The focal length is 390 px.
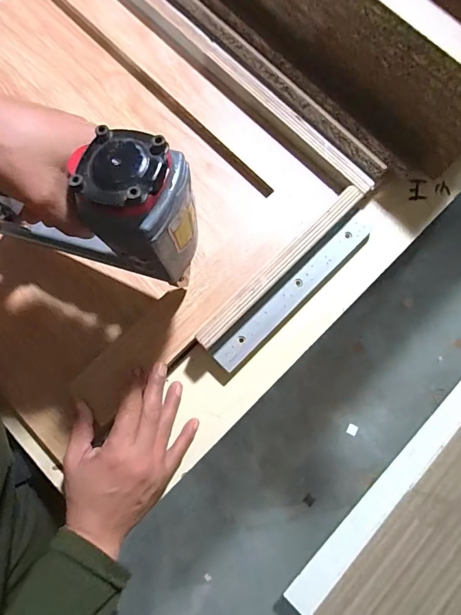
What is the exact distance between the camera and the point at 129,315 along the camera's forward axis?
39.3 centimetres

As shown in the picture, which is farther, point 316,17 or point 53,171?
point 316,17

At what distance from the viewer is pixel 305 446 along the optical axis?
114.7 cm

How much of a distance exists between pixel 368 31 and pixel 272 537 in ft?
3.708

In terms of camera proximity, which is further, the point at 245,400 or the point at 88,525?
the point at 245,400

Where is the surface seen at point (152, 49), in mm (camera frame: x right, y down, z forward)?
(-88, -293, 440)

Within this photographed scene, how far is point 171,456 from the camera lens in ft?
1.198

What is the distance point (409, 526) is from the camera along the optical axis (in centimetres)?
89.5

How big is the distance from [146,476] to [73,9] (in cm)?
53.1

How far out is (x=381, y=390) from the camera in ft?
3.794

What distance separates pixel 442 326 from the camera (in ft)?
3.836

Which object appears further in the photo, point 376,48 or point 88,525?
point 376,48

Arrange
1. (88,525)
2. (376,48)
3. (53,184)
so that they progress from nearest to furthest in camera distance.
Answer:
(53,184) → (88,525) → (376,48)

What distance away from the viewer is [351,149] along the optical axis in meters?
0.410

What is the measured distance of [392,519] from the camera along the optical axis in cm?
95.3

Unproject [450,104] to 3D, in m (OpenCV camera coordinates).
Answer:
(0.207, -0.191, 0.366)

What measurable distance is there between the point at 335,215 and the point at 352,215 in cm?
3.3

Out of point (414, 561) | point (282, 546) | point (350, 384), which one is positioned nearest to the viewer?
point (414, 561)

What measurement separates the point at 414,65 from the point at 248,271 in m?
0.248

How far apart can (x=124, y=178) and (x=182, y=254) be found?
0.075 meters

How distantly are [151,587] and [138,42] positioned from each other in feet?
4.023

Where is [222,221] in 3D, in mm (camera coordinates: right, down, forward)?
(-9, -93, 419)

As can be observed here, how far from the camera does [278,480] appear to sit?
1106mm
